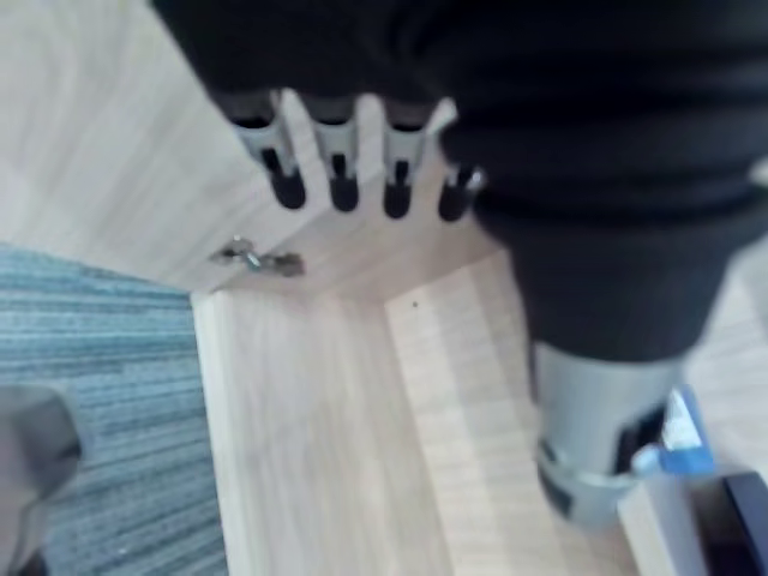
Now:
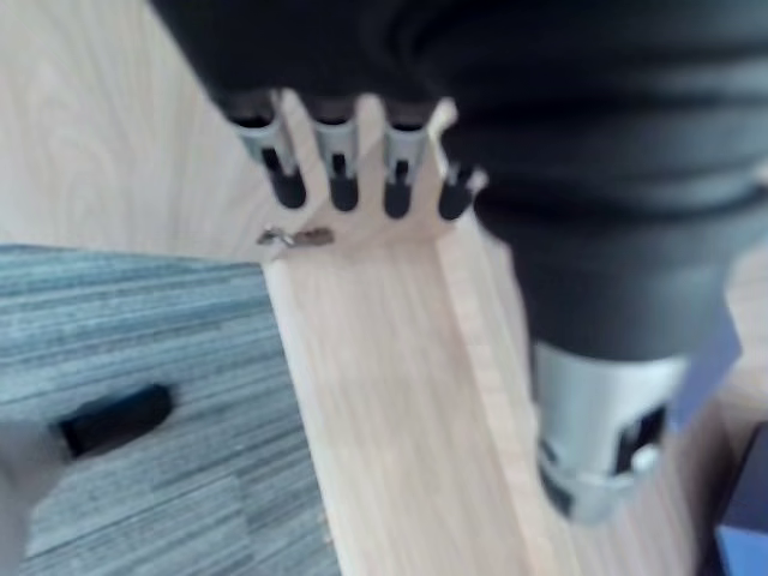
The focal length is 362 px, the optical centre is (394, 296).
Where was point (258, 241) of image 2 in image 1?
[213, 258]
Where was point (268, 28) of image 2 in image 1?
on the gripper
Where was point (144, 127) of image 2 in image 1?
hidden
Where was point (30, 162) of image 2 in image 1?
out of view
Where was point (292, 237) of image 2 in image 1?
[258, 258]
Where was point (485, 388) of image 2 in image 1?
[434, 463]
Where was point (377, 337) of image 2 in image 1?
[326, 397]
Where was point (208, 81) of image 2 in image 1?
on the gripper
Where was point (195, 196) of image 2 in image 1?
[173, 166]
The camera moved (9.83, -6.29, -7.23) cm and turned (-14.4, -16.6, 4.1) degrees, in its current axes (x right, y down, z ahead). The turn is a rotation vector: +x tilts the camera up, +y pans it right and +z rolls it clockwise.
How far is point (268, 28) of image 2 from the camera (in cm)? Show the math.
In image 1: it moves with the camera, so can't triangulate
Estimated depth ≈ 5.7 cm
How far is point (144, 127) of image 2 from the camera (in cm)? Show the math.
In image 1: hidden, so can't triangulate
Estimated depth ≈ 24.8 cm
